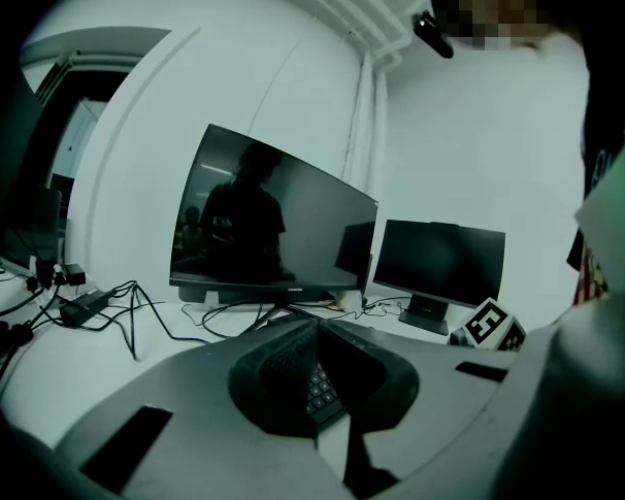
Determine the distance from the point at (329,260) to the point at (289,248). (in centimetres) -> Roughly 14 cm.
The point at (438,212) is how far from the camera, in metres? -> Roughly 0.76 m.
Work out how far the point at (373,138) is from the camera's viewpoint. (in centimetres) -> Roughly 88 cm.
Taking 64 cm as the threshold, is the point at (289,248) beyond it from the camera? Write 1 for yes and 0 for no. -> 0
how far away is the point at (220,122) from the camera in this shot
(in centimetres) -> Roughly 42 cm.
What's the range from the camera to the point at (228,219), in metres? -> Roughly 0.32 m.
